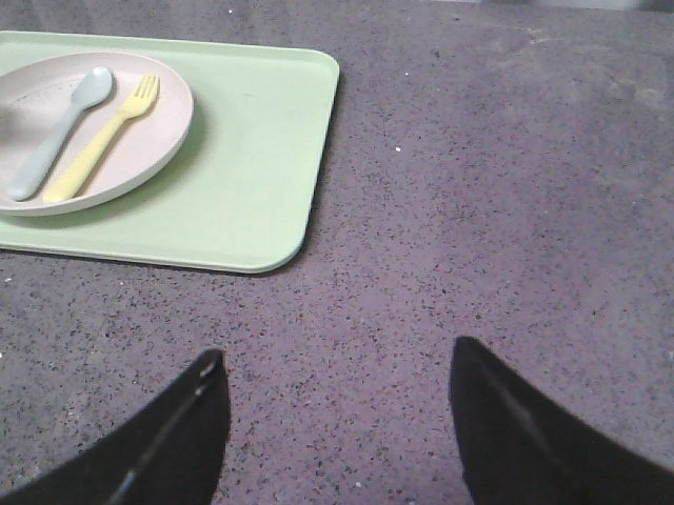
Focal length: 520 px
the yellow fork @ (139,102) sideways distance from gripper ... 0.181 m to the left.
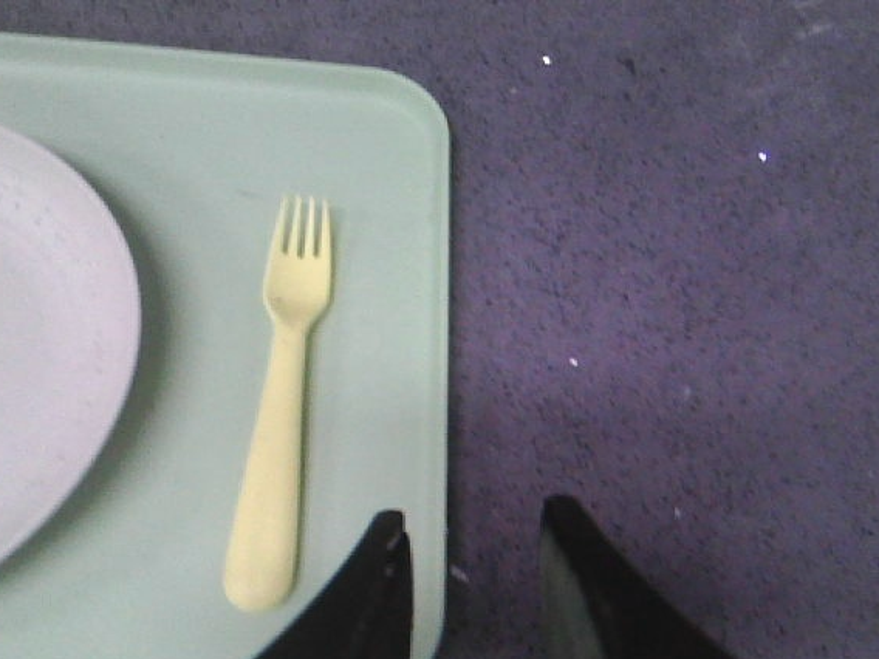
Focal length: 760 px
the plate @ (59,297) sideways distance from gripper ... 0.157 m to the left.
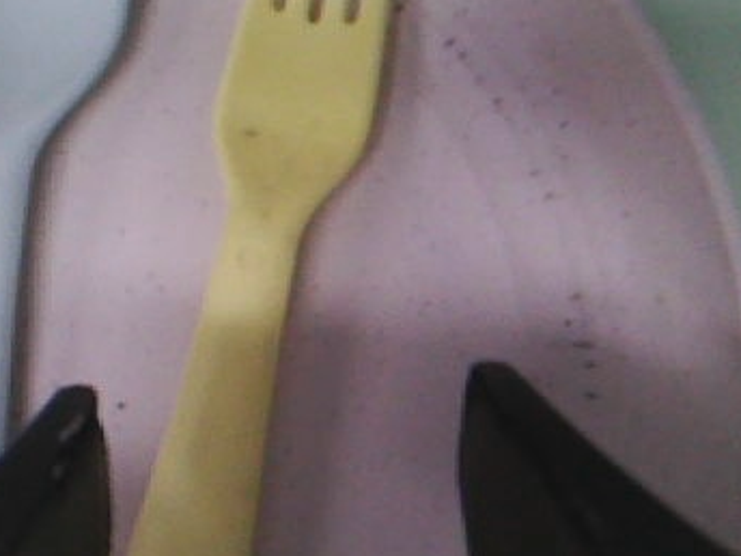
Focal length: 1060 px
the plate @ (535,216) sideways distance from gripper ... 0.040 m to the right.
